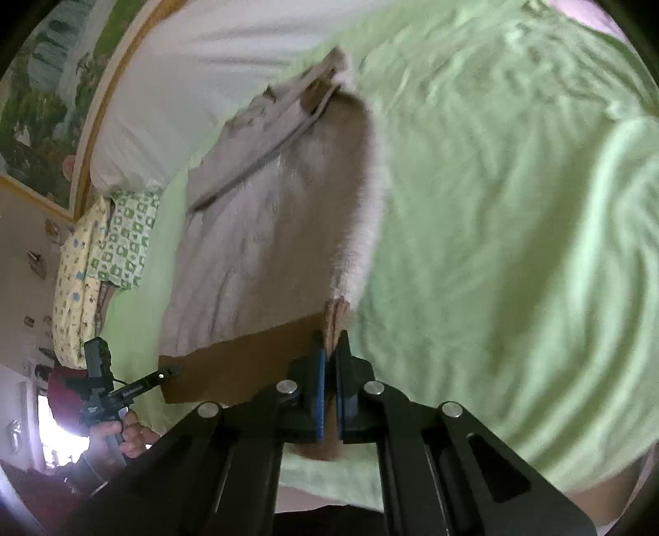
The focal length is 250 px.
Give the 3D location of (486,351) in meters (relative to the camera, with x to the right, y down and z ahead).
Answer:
(0.088, 0.044, 0.117)

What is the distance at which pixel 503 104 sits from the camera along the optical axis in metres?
0.15

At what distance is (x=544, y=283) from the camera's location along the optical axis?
10.5cm

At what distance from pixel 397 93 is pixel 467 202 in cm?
18.5

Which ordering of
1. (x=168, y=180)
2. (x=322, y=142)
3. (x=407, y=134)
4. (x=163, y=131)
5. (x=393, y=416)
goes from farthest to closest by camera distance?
1. (x=168, y=180)
2. (x=163, y=131)
3. (x=322, y=142)
4. (x=407, y=134)
5. (x=393, y=416)

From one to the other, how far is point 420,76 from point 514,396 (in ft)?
1.08

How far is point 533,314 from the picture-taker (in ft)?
0.34

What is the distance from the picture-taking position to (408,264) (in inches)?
6.52

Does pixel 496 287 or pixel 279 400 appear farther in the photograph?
pixel 496 287

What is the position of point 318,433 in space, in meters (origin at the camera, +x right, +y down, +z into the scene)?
(-0.003, 0.048, 0.065)

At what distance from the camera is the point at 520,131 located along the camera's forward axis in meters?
0.13

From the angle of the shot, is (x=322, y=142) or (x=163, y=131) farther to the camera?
(x=163, y=131)

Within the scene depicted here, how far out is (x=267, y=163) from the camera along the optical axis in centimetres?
36.7

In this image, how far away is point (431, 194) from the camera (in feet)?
0.56

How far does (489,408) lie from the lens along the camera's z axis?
104mm

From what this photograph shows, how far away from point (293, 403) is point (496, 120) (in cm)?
24.1

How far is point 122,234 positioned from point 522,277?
3.142ft
